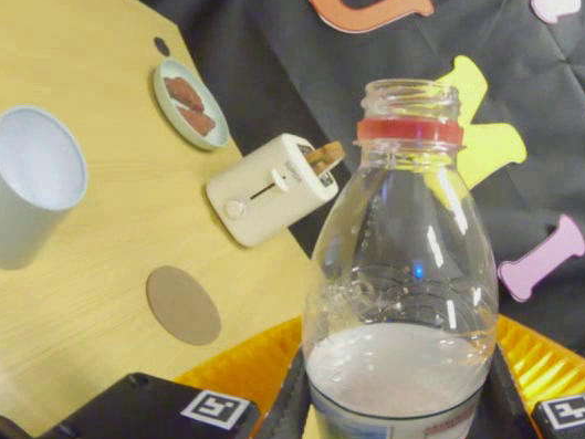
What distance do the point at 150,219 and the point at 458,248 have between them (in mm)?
359

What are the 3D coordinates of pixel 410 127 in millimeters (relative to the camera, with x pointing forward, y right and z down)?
(81, 28, -25)

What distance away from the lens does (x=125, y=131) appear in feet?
1.41

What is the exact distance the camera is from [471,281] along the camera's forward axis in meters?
0.08

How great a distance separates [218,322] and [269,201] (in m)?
0.20

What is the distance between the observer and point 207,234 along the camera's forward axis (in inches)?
18.33

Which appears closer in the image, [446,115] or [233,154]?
[446,115]

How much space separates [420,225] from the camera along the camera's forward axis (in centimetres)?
8.4

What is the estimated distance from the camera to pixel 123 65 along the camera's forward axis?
501mm

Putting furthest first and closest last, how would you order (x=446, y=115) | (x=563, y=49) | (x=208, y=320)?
(x=563, y=49), (x=208, y=320), (x=446, y=115)

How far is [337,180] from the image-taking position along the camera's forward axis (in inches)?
31.85

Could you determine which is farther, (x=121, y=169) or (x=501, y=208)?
(x=501, y=208)

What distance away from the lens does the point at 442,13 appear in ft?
2.40

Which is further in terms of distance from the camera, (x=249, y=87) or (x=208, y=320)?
(x=249, y=87)

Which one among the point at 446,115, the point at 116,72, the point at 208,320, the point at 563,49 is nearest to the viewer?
the point at 446,115

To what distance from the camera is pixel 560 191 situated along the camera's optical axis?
774 mm

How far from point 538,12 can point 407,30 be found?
42.7cm

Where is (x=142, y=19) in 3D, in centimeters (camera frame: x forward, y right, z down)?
(67.2, -39.4, -49.5)

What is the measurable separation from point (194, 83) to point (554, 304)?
3.732 ft

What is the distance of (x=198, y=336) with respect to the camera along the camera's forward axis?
0.32 meters

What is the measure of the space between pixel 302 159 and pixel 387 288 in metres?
0.42

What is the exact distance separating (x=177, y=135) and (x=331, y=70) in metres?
0.43

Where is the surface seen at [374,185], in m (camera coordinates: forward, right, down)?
(0.090, 0.021, -0.010)
